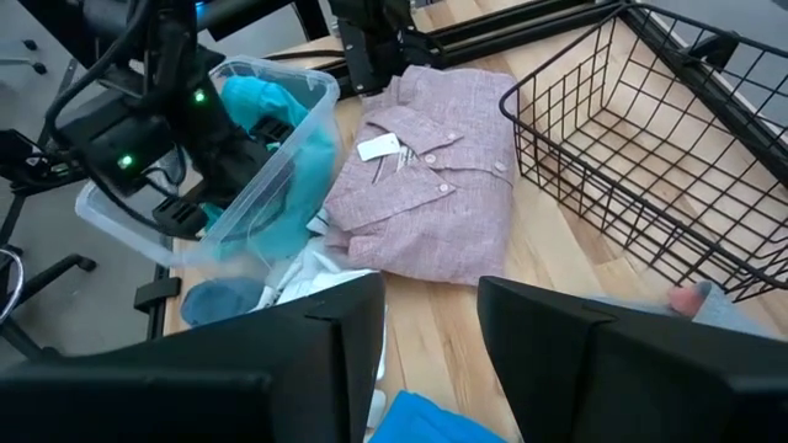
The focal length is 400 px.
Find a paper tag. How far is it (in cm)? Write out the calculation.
Position in the image: (382, 147)
Endpoints: (360, 154), (397, 141)
Size in the image = sqrt((397 - 360)^2 + (154 - 141)^2) = 39 px
Actual size: about 4.8 cm
Distance = focal length * actual size / size in the image = 400 * 4.8 / 39 = 49.2 cm
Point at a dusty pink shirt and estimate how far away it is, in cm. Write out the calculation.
Position in the image: (420, 215)
Endpoints: (345, 164), (512, 180)
Size in the image = sqrt((512 - 345)^2 + (180 - 164)^2) = 168 px
Actual size: about 19.7 cm
Distance = focal length * actual size / size in the image = 400 * 19.7 / 168 = 46.9 cm
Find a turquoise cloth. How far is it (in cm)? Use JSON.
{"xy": [255, 99], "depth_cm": 48.7}
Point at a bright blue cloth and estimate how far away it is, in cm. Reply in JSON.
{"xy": [416, 423], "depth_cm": 36.9}
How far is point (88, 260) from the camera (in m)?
1.645
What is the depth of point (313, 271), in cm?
47.2
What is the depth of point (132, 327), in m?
1.473
